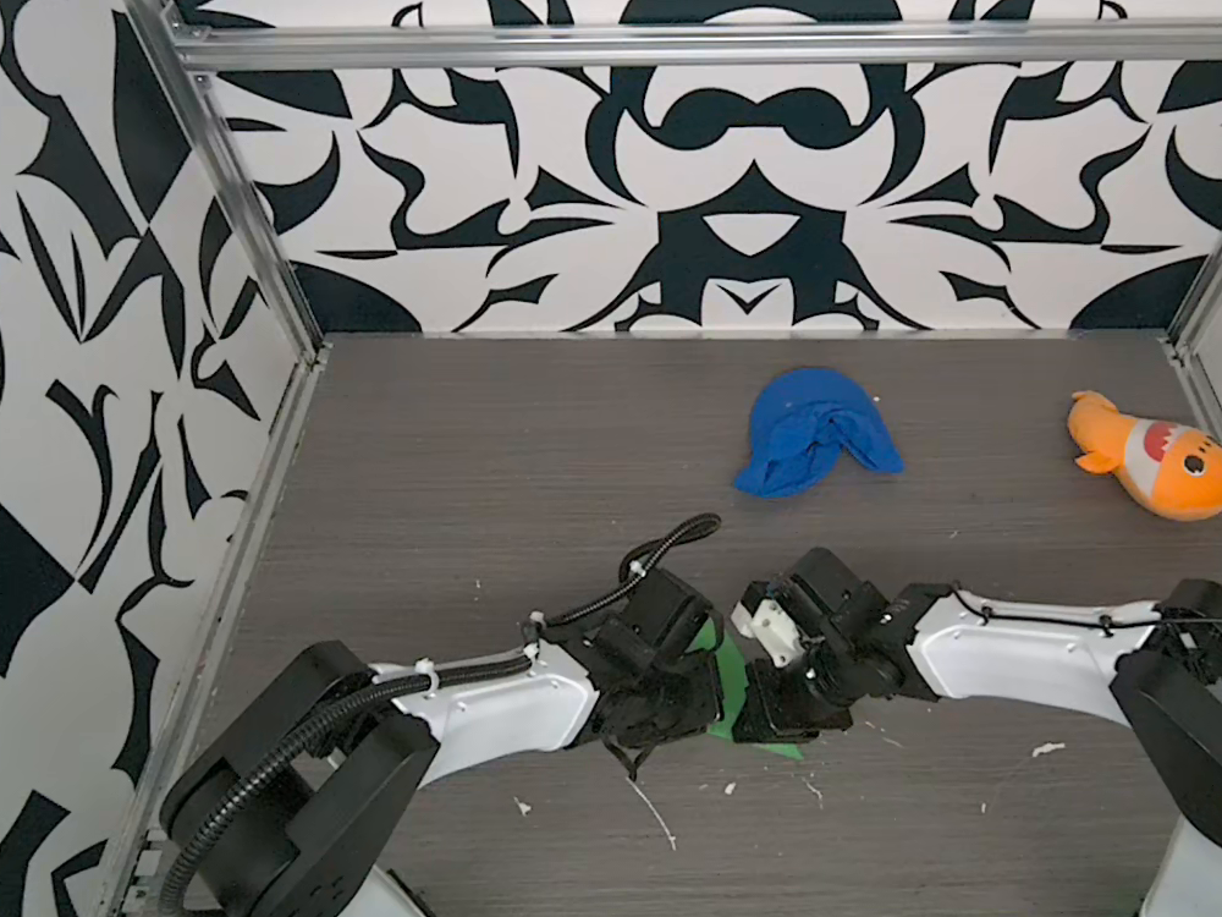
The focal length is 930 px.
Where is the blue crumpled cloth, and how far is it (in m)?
(797, 430), 1.068 m
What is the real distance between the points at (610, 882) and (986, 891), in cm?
33.0
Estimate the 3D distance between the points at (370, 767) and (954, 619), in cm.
39.1
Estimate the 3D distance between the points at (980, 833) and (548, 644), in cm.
46.2
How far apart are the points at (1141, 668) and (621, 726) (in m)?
0.371
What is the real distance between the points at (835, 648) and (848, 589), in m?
0.048
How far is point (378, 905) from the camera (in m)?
0.569
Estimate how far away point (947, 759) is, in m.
0.885
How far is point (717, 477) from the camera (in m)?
1.091
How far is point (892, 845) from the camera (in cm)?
83.6
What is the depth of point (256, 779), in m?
0.410
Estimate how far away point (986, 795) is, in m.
0.861
